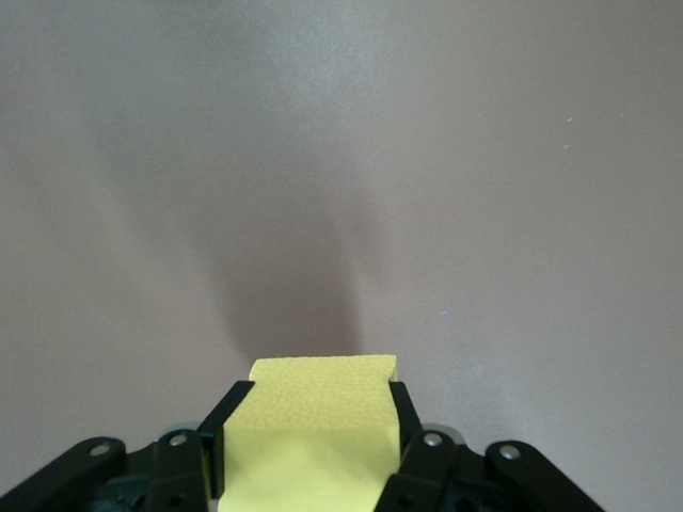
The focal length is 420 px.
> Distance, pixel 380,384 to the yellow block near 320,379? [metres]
0.022 m
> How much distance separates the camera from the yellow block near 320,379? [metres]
0.153 m
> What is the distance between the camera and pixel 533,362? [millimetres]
239 mm
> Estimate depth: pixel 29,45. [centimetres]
23.9 cm
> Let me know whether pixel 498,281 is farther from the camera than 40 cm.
No
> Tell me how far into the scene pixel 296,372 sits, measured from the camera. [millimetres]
157 mm
